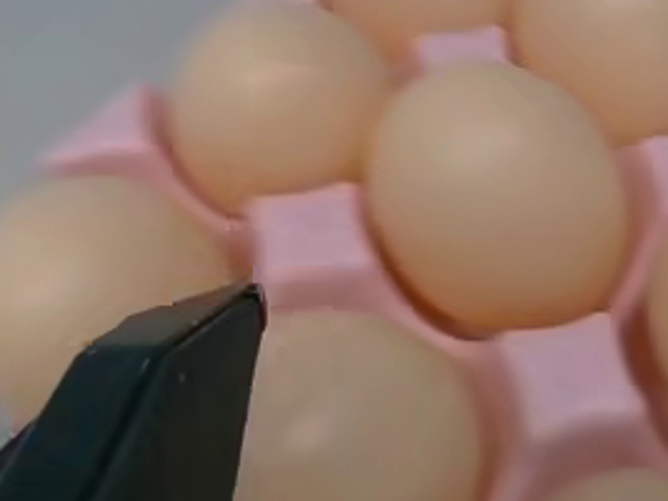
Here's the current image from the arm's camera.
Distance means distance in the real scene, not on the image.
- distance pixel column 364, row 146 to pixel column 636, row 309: 4.9 centimeters
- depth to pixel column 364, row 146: 15.5 centimeters
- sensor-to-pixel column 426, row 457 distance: 12.0 centimeters
